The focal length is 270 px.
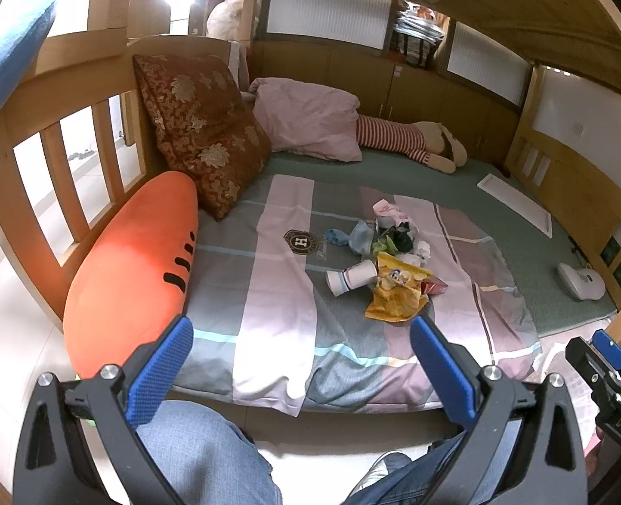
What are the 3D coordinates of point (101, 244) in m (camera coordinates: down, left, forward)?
(-0.011, 0.357, 0.350)

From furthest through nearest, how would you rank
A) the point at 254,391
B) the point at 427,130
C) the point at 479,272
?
the point at 427,130, the point at 479,272, the point at 254,391

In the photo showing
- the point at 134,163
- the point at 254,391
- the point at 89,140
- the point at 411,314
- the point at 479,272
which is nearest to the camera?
the point at 254,391

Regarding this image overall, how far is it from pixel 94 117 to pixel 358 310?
0.634 meters

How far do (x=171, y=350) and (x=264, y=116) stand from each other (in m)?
1.028

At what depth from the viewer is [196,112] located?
1.723 feet

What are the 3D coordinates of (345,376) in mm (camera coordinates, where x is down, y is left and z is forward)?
(195, -57, 384)

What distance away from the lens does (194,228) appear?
48.3 centimetres

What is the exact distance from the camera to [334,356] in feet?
1.289

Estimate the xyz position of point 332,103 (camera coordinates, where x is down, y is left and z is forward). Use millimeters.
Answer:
(-668, -104, 1055)

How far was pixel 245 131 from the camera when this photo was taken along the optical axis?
68.4cm

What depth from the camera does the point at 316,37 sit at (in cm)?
114.8

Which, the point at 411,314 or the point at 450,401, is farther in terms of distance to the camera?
the point at 411,314

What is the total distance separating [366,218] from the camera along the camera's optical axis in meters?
0.722

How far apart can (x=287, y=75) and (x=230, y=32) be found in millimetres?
430

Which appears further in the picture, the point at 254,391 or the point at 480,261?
the point at 480,261

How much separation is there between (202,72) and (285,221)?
0.464 metres

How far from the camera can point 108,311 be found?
27.3 centimetres

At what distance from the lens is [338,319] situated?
0.463 meters

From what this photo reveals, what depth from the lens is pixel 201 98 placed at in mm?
528

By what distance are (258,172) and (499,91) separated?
1.756m

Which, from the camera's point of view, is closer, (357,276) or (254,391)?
(254,391)

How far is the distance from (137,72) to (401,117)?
1.451m
